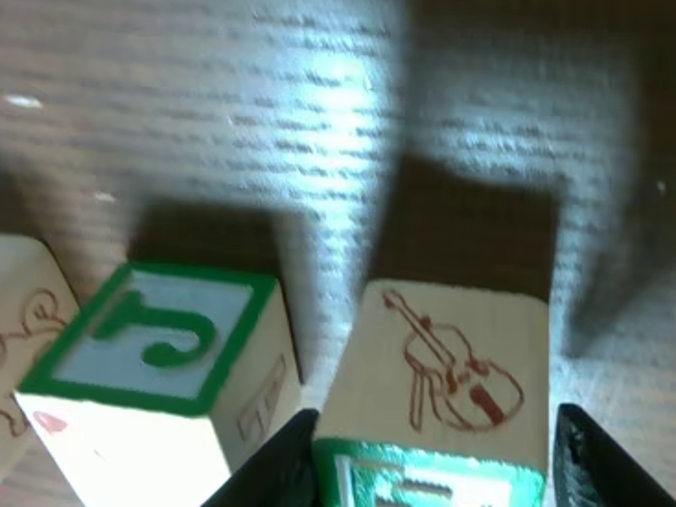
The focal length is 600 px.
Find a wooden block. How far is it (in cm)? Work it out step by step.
Location: (431, 432)
Edge pixels: (324, 409), (547, 439)
Size in the image = sqrt((547 - 324)^2 + (439 - 409)^2) = 225 px
Physical size ≈ 2.9 cm
Depth = focal length * physical size / size in the image = 600 * 2.9 / 225 = 7.7 cm
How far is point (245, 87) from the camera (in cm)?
8.1
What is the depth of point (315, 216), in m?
0.093
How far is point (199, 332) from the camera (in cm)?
9.1
